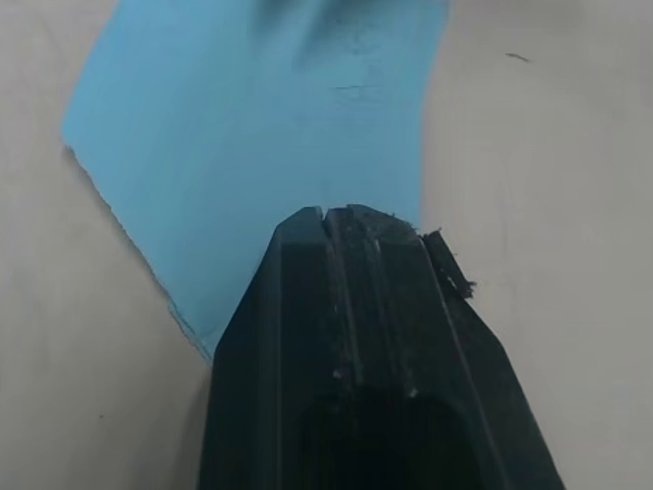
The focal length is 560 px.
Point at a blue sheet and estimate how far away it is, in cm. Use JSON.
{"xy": [249, 92], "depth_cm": 11.7}
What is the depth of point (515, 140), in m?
0.119
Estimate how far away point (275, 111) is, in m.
0.114
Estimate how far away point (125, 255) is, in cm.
9.8
